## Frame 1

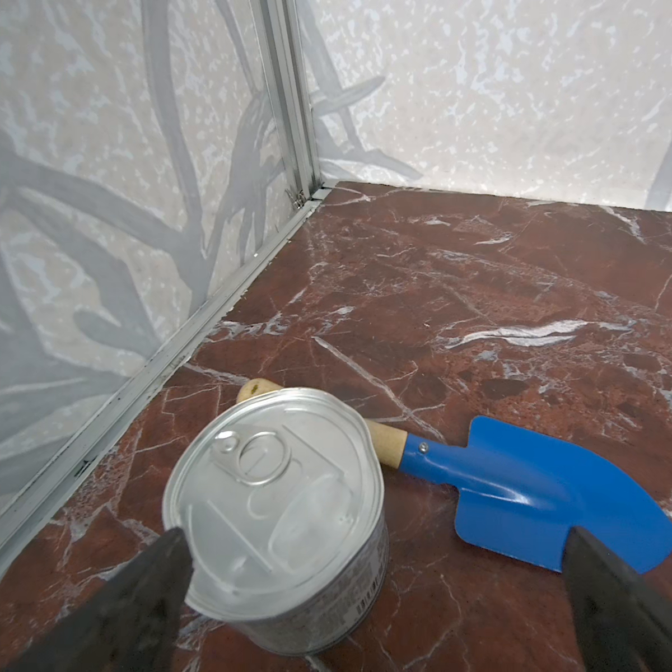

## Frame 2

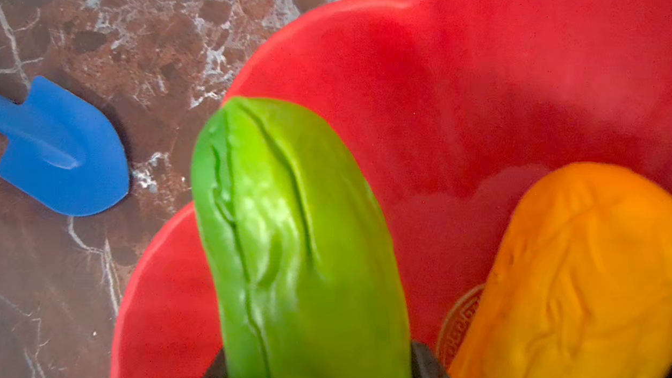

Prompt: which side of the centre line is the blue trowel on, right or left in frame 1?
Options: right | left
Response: right

